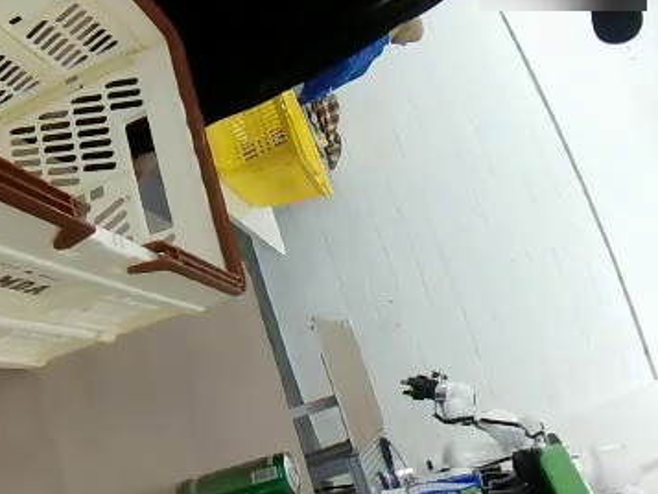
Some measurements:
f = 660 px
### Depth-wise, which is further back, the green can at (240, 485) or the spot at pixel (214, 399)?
The spot at pixel (214, 399)

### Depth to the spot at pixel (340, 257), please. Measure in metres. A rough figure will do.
5.19 m

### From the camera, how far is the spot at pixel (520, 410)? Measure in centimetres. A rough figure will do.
451 cm

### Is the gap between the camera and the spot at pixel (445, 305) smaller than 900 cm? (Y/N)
Y

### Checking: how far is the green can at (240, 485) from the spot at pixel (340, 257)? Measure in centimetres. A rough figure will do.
452 cm

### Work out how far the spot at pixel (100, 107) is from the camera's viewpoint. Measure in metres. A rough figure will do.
0.56 m

